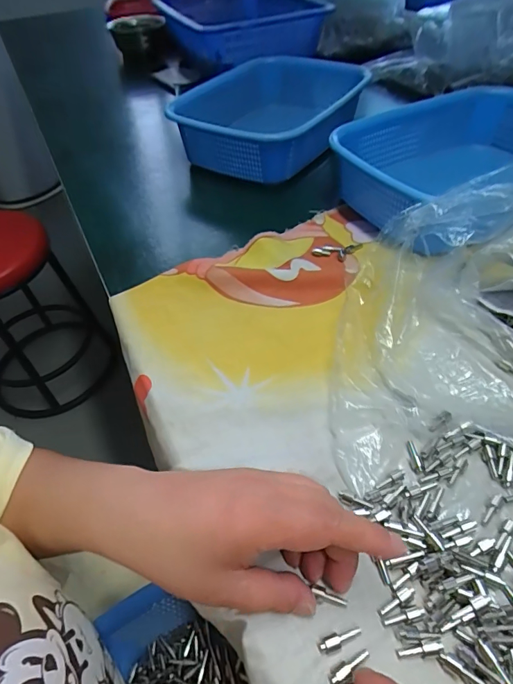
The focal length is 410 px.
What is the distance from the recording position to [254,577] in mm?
211

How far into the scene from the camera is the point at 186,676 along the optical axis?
32.7cm

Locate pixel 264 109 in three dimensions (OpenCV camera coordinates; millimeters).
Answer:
(12, -363, 642)

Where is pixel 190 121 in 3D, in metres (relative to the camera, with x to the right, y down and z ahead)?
(-0.085, -0.283, 0.527)

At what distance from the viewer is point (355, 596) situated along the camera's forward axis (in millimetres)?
227

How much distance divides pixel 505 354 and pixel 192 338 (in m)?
0.259

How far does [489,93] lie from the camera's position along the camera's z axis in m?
0.498

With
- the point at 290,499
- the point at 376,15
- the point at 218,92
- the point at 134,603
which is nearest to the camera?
the point at 290,499

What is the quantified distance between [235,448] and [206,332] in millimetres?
120

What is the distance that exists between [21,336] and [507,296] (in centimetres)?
155.0

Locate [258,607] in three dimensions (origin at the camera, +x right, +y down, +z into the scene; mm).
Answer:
(1, 136, 211)

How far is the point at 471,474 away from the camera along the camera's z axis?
0.883 ft

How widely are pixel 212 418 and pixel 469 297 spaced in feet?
0.787

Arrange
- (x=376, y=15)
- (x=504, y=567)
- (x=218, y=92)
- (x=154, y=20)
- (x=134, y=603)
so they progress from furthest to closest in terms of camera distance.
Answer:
(x=154, y=20)
(x=376, y=15)
(x=218, y=92)
(x=134, y=603)
(x=504, y=567)

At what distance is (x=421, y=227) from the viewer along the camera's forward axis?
33.2cm

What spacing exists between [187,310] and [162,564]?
234 mm

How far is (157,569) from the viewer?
20.7cm

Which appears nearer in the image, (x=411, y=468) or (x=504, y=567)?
(x=504, y=567)

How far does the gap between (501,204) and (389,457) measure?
0.741ft

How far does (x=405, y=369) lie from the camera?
0.324 m

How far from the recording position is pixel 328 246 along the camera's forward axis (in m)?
0.430

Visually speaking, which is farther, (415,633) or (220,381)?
(220,381)

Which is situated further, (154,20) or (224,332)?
(154,20)
